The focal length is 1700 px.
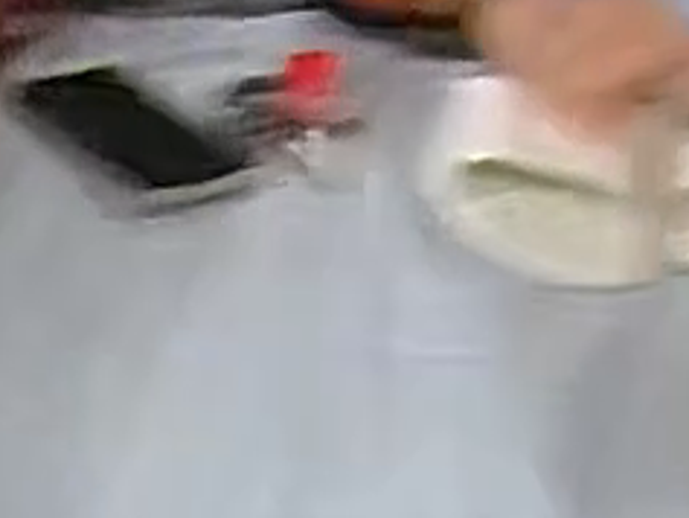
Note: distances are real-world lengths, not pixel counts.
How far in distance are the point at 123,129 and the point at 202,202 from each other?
83mm

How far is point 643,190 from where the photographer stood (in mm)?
873

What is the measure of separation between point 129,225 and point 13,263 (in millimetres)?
72

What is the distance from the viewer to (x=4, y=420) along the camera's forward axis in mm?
673

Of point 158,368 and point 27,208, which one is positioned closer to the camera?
point 158,368

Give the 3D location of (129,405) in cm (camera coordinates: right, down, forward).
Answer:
(-8.9, 6.1, 69.9)

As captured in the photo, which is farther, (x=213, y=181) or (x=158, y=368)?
(x=213, y=181)

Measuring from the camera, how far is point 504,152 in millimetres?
880

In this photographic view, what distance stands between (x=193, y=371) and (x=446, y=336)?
0.390ft

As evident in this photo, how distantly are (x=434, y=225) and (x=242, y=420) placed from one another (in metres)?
0.178

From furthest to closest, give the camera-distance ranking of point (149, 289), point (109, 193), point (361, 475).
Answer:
point (109, 193), point (149, 289), point (361, 475)

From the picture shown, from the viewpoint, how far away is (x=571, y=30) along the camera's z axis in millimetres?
905

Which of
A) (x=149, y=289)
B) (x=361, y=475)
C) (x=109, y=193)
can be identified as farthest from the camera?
(x=109, y=193)

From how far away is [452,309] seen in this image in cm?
78.4

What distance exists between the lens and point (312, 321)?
0.766 m

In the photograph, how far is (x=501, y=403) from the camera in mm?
745

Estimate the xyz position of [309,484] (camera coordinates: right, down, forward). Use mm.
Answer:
(-14, 89, 669)

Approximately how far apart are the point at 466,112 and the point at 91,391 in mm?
294

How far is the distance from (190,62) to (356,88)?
9.7 cm

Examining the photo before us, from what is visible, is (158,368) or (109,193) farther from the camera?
(109,193)

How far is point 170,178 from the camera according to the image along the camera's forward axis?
873 mm

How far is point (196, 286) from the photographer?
777 millimetres

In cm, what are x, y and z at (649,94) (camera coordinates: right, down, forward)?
(15.4, -8.3, 88.6)
